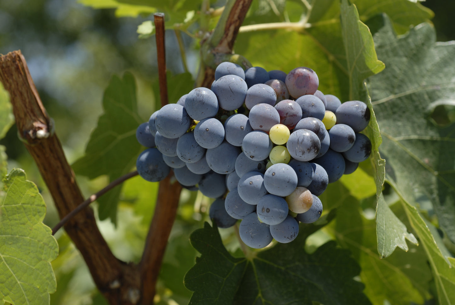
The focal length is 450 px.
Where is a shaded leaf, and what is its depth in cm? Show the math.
Pixel: (272, 273)
Endpoints: (189, 271), (362, 284)
Size in the image = sqrt((362 - 189)^2 + (284 - 271)^2) = 173 px
True size: about 8.1 cm
Depth = focal length * true size / size in the image = 450 * 8.1 / 173 = 21.1 cm
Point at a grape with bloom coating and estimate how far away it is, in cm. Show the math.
Pixel: (254, 232)
Endpoints: (244, 218), (265, 246)
Size in the image = sqrt((265 - 244)^2 + (246 - 218)^2) = 35 px
True size: about 1.3 cm
Depth = focal length * true size / size in the image = 450 * 1.3 / 35 = 16.7 cm
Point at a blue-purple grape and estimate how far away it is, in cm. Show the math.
Pixel: (172, 120)
Endpoints: (155, 124), (190, 117)
Size in the image = sqrt((190 - 155)^2 + (124 - 117)^2) = 36 px
True size: about 1.4 cm
Depth = focal length * true size / size in the image = 450 * 1.4 / 36 = 17.5 cm
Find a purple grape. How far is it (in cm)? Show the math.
Pixel: (301, 82)
Endpoints: (286, 85), (318, 79)
Size in the image = sqrt((318 - 286)^2 + (85 - 79)^2) = 33 px
True size: about 1.3 cm
Depth = focal length * true size / size in the image = 450 * 1.3 / 33 = 17.7 cm
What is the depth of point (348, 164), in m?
0.19
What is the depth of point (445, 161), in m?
0.23
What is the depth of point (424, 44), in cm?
23.4
